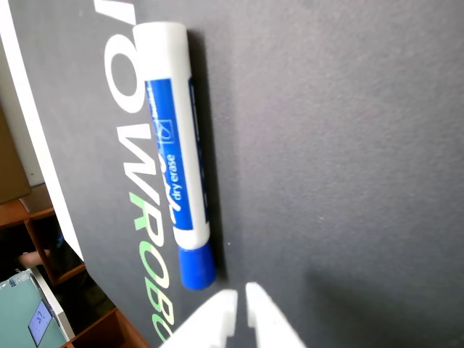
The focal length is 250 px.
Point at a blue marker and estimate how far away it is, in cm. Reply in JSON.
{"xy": [178, 145], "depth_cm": 9.9}
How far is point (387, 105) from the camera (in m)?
0.06
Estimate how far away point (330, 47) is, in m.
0.07
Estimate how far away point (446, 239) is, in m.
0.06
